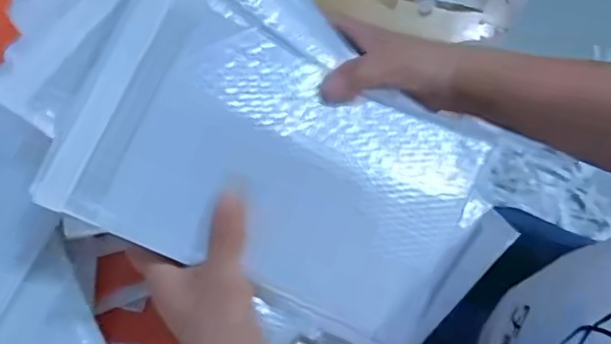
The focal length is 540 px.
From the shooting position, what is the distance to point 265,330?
369 mm

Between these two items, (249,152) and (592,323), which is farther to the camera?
(249,152)

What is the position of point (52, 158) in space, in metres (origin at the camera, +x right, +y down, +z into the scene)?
(-0.160, -0.009, 0.349)

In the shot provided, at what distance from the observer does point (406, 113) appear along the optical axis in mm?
386

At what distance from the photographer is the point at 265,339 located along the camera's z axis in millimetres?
369

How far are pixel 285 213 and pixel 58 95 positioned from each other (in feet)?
0.542

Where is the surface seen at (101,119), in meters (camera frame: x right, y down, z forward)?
(-0.133, -0.035, 0.356)

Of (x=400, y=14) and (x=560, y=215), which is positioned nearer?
(x=400, y=14)

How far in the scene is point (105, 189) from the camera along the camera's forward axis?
35.8 centimetres

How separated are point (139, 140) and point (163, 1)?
3.64 inches

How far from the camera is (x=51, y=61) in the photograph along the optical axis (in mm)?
348

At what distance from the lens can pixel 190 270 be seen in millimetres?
359

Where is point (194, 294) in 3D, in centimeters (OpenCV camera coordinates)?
(-7.2, 7.9, 35.6)

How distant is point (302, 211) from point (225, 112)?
85 mm

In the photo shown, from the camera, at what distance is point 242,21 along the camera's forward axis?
36.7 cm

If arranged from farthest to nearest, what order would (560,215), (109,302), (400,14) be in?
(560,215) → (400,14) → (109,302)

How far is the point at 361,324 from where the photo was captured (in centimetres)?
36.8

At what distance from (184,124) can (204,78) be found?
3.4 centimetres

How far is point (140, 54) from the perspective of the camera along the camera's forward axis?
0.353 metres

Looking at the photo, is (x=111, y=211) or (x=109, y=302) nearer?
(x=111, y=211)

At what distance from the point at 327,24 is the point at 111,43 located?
0.150m

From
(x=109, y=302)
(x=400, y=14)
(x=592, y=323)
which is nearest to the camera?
(x=592, y=323)

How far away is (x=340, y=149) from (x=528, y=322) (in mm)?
189
